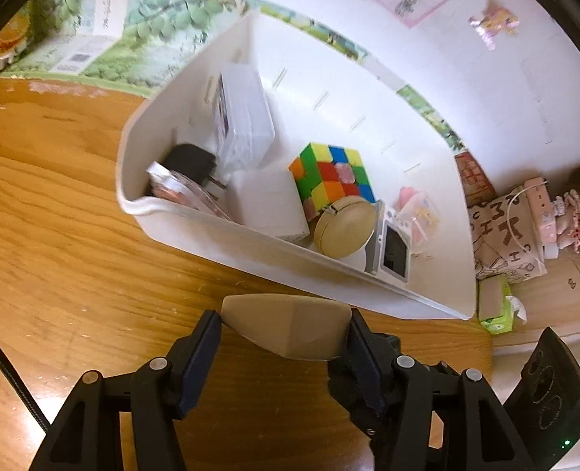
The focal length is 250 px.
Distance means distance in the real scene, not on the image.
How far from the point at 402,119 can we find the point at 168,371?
341 mm

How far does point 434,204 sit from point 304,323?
0.279m

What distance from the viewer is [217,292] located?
0.569ft

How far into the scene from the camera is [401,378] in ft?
0.217

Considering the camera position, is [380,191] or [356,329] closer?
[356,329]

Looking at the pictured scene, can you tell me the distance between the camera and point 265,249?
0.118m

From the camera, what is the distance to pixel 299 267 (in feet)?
0.451

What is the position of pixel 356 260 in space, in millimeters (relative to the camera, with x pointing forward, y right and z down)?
(213, 59, 22)

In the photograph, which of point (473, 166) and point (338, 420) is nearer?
point (338, 420)

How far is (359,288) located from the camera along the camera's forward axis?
0.151m

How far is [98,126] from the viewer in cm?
15.9

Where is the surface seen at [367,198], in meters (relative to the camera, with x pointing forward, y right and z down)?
(0.199, 0.065, -0.031)

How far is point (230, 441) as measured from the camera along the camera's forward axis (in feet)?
0.449

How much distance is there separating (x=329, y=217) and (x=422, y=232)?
0.415ft

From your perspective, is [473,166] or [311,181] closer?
[311,181]

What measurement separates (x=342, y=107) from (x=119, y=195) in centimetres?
27.5

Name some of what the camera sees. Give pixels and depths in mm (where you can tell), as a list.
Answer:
- colour cube (331, 175): 187 mm
- black plug (190, 163): 166 mm
- patterned box (508, 231)
- green tissue pack (496, 304)
- white box (267, 203): 179 mm
- white bin (319, 271)

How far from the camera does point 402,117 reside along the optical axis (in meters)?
0.270
